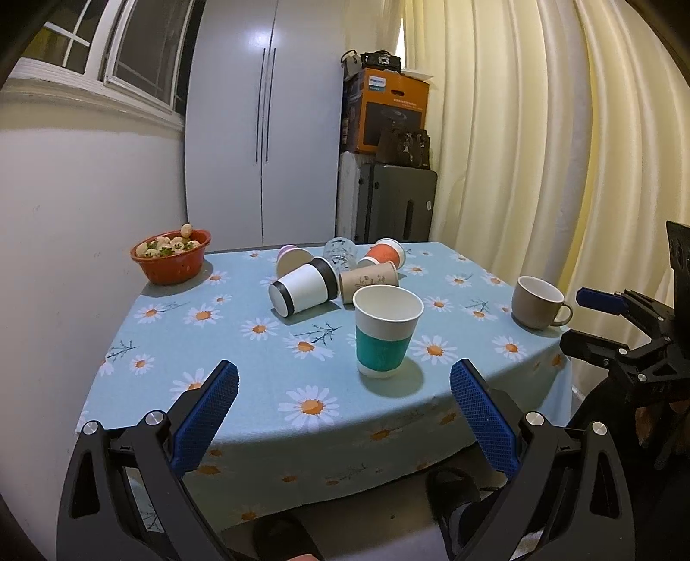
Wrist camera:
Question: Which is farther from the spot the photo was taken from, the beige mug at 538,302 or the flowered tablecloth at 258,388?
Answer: the beige mug

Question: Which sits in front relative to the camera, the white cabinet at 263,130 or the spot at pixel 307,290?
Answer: the spot at pixel 307,290

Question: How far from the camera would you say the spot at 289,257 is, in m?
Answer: 0.449 meters

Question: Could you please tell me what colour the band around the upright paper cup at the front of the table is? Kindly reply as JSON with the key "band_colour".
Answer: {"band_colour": "green"}

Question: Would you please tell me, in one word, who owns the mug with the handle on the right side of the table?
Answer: Unknown

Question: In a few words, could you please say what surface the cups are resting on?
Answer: A cloth-covered table

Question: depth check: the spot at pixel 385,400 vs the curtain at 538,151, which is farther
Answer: the curtain at 538,151

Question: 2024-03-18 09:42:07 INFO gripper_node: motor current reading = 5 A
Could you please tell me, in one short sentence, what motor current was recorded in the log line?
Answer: The recorded motor current was 5 A.

